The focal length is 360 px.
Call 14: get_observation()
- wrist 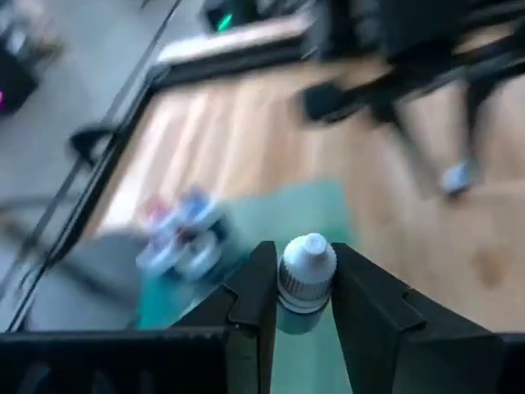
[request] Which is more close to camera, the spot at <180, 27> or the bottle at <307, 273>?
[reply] The bottle at <307, 273>
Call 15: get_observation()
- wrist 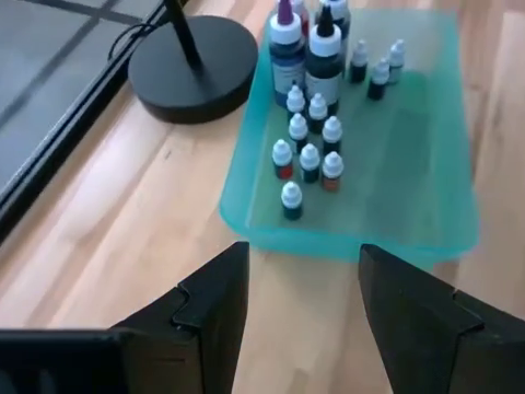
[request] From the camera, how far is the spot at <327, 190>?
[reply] 33.8 cm
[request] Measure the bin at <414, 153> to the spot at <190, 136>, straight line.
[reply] 23.5 cm
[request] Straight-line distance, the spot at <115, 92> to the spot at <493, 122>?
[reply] 42.7 cm
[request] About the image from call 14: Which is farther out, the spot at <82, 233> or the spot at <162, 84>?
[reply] The spot at <162, 84>
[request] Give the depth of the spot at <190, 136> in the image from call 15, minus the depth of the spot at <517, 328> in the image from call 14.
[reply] 13.0 cm
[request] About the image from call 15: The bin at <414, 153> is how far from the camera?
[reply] 34.6 cm
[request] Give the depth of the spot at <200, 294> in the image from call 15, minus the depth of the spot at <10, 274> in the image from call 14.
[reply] -179.6 cm
